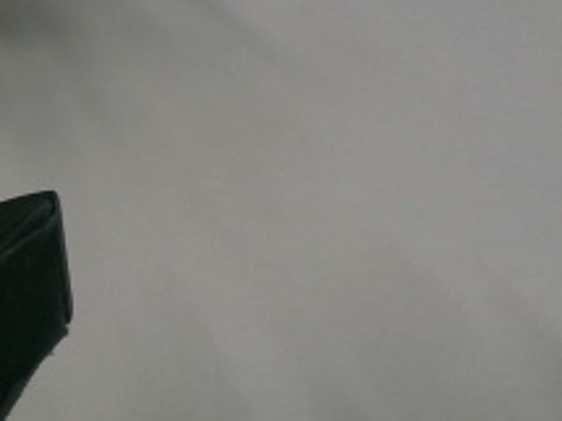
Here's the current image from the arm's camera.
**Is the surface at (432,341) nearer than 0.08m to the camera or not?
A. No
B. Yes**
A

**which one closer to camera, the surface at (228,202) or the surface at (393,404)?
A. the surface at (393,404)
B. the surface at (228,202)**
A

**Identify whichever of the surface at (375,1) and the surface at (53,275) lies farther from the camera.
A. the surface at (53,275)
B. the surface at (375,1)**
B

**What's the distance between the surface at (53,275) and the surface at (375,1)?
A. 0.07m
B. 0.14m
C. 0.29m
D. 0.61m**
C

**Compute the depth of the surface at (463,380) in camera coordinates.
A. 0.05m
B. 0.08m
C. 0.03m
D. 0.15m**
D

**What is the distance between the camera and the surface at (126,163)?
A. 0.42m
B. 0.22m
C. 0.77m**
B

